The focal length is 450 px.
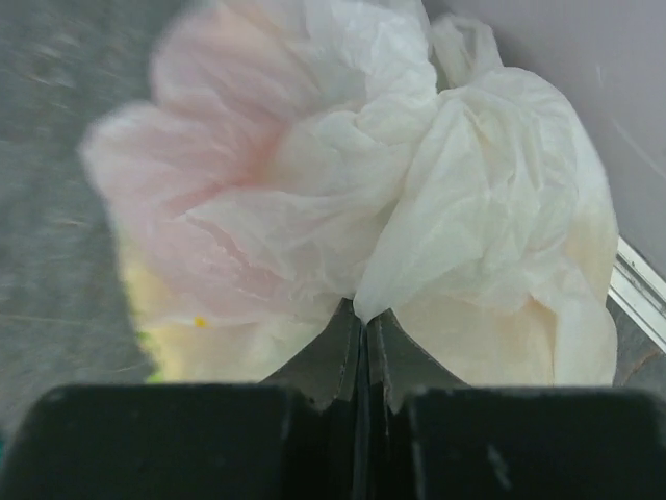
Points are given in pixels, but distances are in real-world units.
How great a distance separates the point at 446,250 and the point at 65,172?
24.8cm

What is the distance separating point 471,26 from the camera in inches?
7.89

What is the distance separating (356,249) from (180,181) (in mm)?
86

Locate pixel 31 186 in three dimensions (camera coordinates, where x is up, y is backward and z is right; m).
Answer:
(0.038, -0.284, -0.180)

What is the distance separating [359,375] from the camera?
8.6 cm

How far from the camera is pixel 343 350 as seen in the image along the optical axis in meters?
0.095

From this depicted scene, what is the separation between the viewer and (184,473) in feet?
0.100

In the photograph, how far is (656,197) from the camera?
0.208 m

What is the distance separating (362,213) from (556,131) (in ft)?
0.253

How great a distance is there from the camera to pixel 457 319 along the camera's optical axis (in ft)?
0.491

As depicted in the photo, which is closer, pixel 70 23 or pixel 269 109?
pixel 269 109

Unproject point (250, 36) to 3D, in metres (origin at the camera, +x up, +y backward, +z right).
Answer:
(0.091, -0.196, -0.035)

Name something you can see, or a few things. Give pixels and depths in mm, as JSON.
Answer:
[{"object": "plastic bag", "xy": [366, 177], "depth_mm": 158}]

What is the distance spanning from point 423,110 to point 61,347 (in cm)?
25.2

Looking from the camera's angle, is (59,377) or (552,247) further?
(59,377)

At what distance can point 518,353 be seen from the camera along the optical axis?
0.498 ft

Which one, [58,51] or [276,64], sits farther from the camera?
[58,51]

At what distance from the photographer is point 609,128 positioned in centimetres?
20.0
